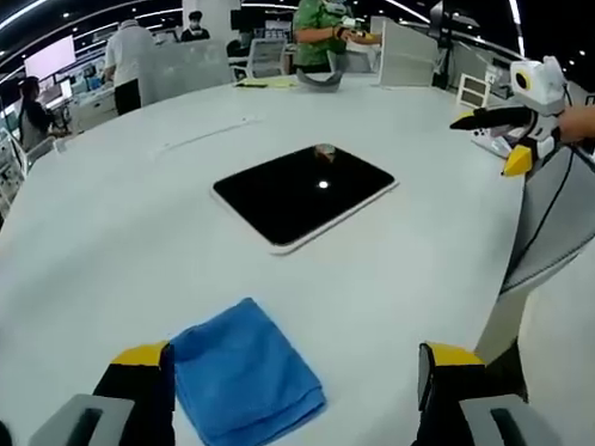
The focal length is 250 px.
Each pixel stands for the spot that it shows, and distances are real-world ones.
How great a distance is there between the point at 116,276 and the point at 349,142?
449 millimetres

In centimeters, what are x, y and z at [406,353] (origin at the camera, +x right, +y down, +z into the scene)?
(9.1, 10.6, 17.5)

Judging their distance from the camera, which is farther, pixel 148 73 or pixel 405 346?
pixel 148 73

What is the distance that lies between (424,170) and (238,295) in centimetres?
37.7

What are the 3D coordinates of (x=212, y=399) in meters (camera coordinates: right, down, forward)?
(-0.059, 0.123, 0.138)

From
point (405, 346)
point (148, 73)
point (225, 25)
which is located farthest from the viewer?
point (225, 25)

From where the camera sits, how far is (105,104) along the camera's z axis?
1.787 m

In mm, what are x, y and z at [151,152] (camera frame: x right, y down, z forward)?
(-309, -154, 461)

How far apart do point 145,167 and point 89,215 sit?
0.146 m

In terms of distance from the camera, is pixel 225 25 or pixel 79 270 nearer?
pixel 79 270

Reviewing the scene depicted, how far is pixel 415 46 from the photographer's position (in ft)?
3.494

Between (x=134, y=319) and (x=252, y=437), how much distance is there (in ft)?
0.492

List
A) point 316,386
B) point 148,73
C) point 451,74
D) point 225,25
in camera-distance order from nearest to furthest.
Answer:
1. point 316,386
2. point 148,73
3. point 451,74
4. point 225,25

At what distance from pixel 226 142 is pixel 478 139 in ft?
2.177

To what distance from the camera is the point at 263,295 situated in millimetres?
219

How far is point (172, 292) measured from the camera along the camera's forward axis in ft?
0.710

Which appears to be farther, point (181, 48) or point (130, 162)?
point (181, 48)

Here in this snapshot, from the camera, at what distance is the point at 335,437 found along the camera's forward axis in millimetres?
127

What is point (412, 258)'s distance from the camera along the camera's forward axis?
0.254 m

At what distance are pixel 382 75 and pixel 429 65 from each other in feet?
1.895

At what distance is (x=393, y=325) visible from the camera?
0.196 m

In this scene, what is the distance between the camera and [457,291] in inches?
8.65

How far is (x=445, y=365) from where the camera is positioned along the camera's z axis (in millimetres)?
81
